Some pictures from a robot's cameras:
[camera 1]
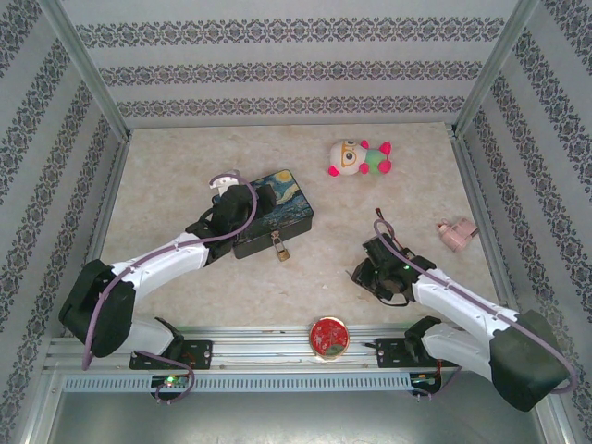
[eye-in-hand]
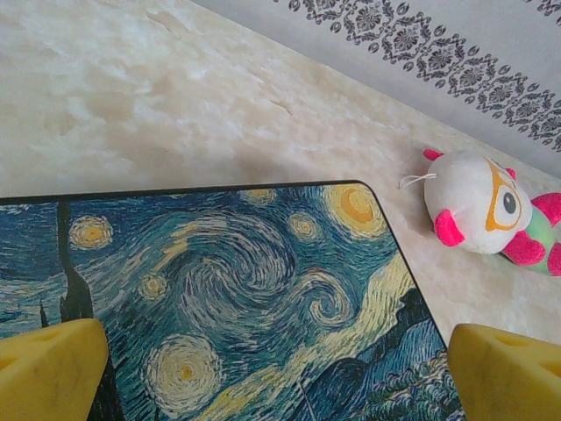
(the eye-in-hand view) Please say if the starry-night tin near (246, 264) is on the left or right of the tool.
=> left
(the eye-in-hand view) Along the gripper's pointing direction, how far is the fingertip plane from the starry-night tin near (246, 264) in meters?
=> 0.080
